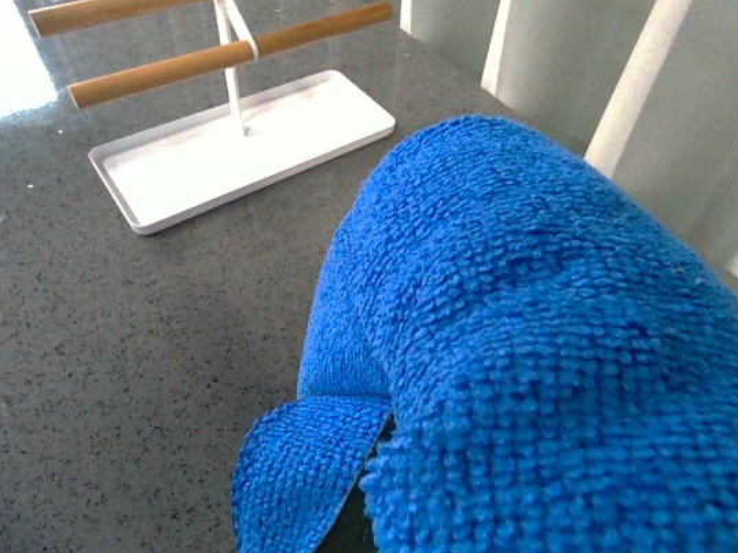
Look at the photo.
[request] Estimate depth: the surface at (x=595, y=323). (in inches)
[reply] 2.5 in
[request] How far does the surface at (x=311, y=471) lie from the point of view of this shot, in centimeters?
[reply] 9.3 cm
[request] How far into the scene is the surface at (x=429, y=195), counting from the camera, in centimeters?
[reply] 8.5 cm
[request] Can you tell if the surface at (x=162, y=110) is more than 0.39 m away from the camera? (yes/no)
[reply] yes
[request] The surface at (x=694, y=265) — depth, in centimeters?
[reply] 7.4 cm
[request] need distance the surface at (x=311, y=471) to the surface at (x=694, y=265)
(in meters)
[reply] 0.068 m
